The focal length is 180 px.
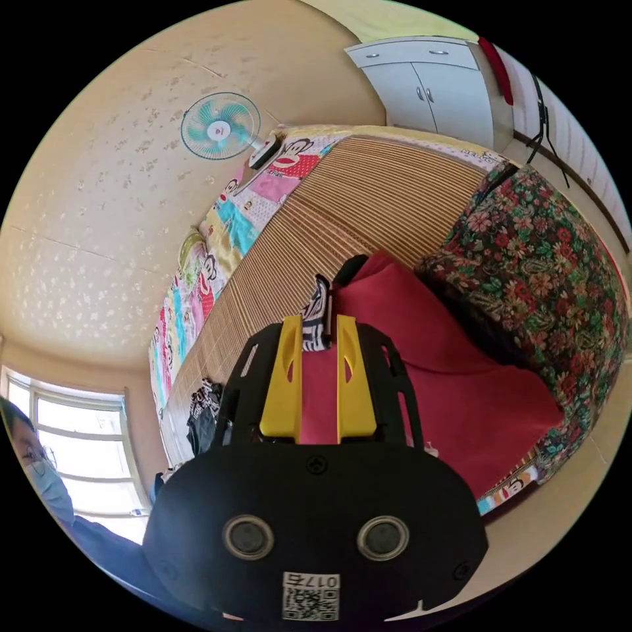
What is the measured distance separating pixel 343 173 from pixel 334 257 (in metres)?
0.26

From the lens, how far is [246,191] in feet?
2.24

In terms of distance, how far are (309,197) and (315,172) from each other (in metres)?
0.11

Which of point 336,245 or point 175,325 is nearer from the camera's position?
point 336,245

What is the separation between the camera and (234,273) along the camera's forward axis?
582 mm

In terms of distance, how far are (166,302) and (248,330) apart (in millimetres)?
1176

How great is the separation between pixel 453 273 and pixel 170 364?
1325mm

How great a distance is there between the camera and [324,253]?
0.37 m

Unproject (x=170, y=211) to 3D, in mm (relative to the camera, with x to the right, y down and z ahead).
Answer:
(-898, -690, 794)

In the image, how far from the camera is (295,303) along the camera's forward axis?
39.7 centimetres

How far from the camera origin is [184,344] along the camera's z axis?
79.4 cm

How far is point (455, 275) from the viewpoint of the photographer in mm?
178

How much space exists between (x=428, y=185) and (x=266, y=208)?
1.643 feet

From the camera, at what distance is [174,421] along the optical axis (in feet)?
2.65

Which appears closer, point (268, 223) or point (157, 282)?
point (268, 223)

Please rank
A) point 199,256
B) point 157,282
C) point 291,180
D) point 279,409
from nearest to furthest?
point 279,409
point 291,180
point 199,256
point 157,282

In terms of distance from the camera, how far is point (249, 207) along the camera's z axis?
2.044ft

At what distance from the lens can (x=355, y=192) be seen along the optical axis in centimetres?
35.1

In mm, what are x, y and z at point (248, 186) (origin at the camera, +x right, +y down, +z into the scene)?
(-313, -637, 685)

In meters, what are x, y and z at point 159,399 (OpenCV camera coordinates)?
(-1.226, 0.595, 1.060)

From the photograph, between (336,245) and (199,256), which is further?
(199,256)

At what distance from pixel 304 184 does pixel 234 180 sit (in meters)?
0.71

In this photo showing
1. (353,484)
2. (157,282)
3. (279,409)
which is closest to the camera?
(353,484)
